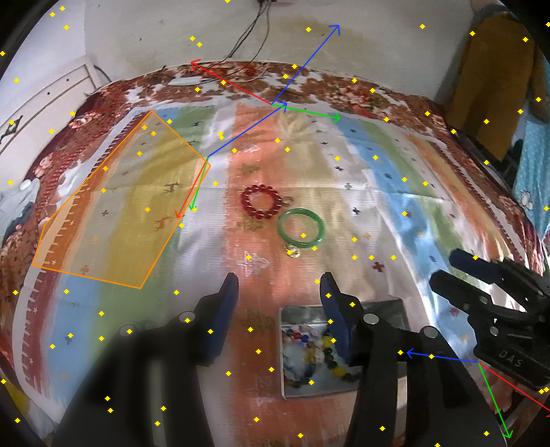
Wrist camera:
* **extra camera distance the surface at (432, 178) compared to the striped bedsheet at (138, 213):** 22.1 centimeters
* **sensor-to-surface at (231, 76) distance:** 71.5 centimeters
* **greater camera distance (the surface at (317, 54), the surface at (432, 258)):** the surface at (317, 54)
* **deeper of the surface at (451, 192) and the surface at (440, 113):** the surface at (440, 113)
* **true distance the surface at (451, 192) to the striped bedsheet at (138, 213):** 81.3 centimeters
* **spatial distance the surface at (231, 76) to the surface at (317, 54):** 43.2 centimeters
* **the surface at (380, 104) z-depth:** 78.9 centimeters
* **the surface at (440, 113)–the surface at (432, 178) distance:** 72.5 centimeters
